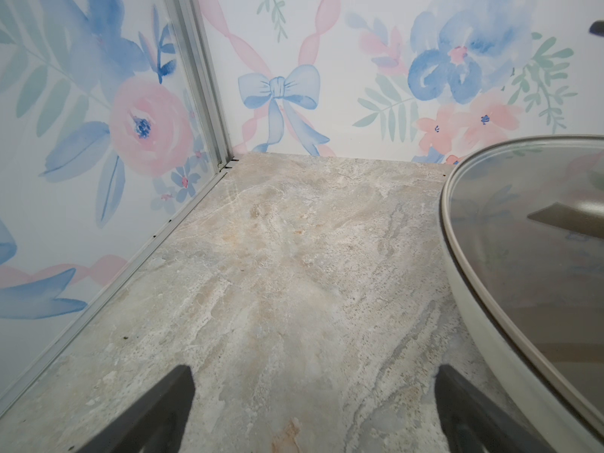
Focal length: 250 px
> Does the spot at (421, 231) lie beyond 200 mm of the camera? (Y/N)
Y
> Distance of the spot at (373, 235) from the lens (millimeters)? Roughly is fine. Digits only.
288
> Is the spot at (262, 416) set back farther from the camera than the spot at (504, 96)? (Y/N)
N
